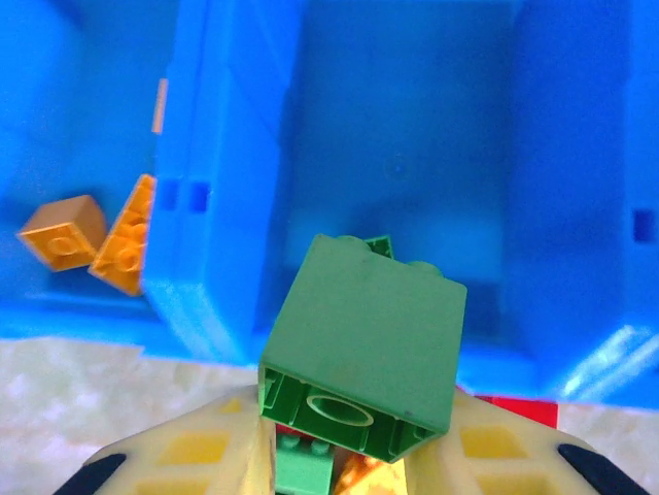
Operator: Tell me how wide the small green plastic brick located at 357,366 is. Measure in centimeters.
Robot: Around 3.2 centimeters
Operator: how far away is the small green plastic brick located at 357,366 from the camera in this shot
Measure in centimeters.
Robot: Around 6.8 centimeters
